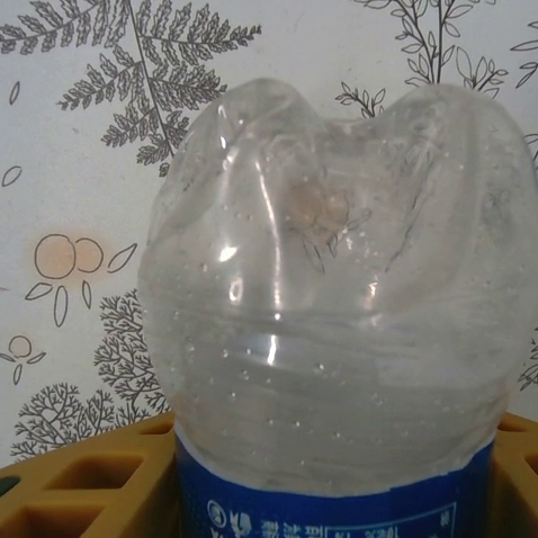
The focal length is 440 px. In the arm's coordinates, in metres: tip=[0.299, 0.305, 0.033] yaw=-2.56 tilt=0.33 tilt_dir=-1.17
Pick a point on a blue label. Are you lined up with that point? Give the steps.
Blue label: at (329, 513)
Going straight down, the gripper lands at: (327, 392)
Error right in the image ≈ -0.003 m
Error up in the image ≈ 0.010 m, after correcting for the viewing angle (in raw pixels, the point is below the landing spot)
Image right, in the arm's axes = (cos(yaw), sin(yaw)) = (cos(-2.56), sin(-2.56)) = (-0.836, -0.549)
Image up, in the arm's axes = (-sin(yaw), cos(yaw)) = (0.549, -0.836)
Move = error right · image right + error up · image up = -0.003 · (-0.836, -0.549) + 0.010 · (0.549, -0.836) = (0.008, -0.007) m
Goal = tip + move = (0.299, 0.305) + (0.008, -0.007) = (0.307, 0.298) m
Length of the move = √(0.008² + (-0.007)²) = 0.011 m
Lined up (within 0.02 m)? 0.011 < 0.02, so yes
